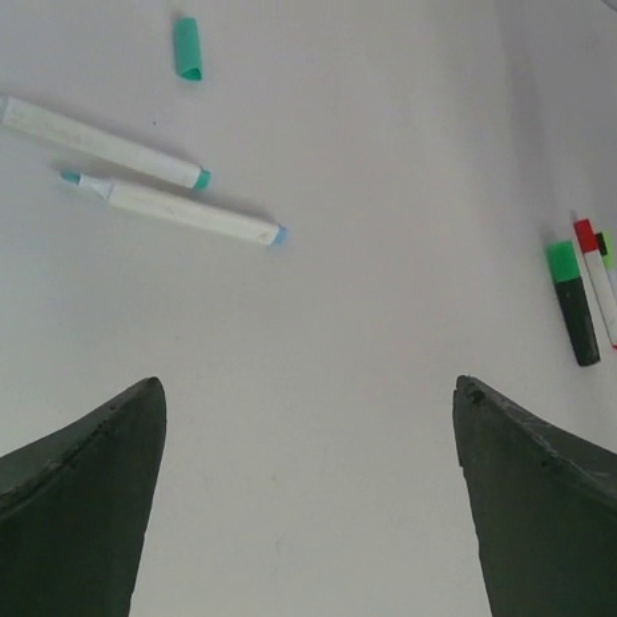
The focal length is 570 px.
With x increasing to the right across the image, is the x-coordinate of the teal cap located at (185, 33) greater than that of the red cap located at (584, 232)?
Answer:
no
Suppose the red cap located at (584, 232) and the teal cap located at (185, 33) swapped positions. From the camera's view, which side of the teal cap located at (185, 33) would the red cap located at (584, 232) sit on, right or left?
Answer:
left
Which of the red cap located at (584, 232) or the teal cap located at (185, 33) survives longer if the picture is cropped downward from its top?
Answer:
the red cap
